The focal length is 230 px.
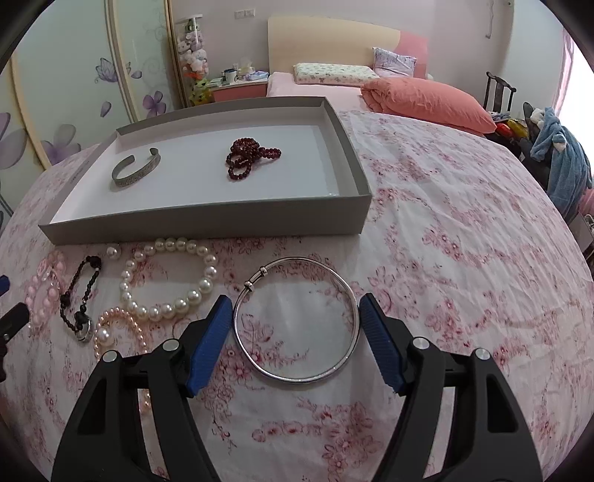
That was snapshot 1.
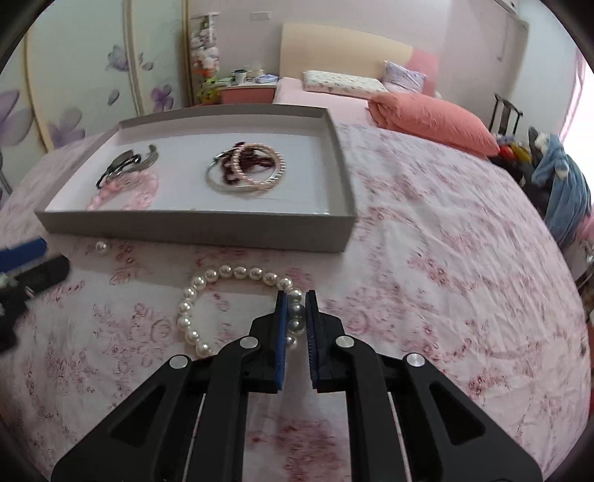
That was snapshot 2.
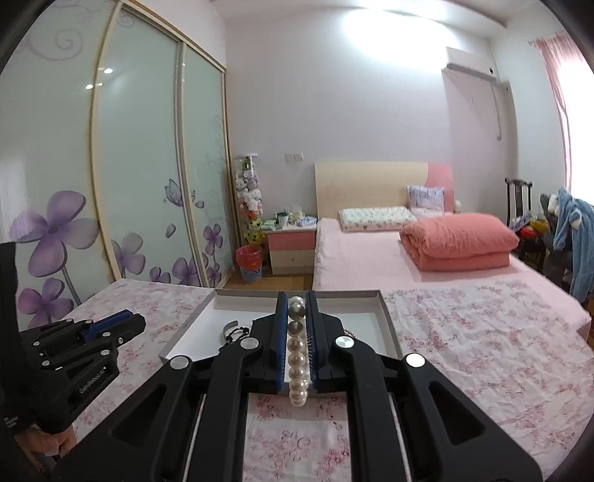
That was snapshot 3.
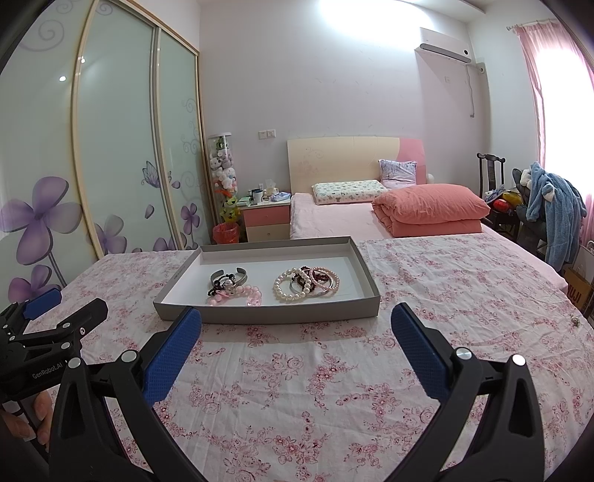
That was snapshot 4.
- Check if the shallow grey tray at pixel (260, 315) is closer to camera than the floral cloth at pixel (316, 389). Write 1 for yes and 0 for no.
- 0
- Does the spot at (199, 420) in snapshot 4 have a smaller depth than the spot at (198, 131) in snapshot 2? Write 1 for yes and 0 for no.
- 1
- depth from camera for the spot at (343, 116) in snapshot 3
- About 203.6 centimetres.
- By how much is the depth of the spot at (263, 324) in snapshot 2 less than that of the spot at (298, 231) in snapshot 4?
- 134.1 centimetres.
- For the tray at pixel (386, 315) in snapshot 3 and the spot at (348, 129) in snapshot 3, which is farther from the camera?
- The spot at (348, 129) in snapshot 3.
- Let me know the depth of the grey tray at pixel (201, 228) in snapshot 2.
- About 13.4 centimetres.
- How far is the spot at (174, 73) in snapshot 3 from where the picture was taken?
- About 119.9 centimetres.
